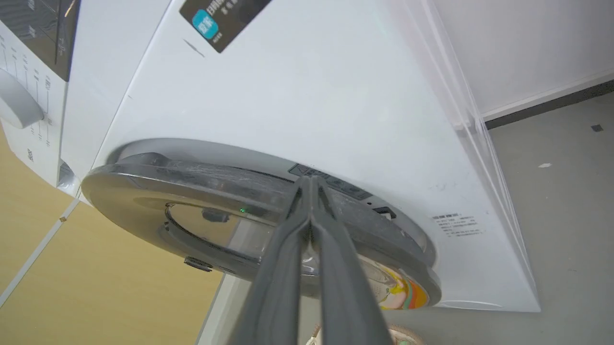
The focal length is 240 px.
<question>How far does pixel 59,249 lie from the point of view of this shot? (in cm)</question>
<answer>84.7 cm</answer>
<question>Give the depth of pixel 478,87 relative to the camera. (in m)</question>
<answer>0.626 m</answer>
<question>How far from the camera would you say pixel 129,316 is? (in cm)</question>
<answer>96.6 cm</answer>
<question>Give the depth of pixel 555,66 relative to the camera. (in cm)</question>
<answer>54.2 cm</answer>
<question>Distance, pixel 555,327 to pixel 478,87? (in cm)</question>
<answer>56.4 cm</answer>
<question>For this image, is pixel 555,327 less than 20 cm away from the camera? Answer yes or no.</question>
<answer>no</answer>
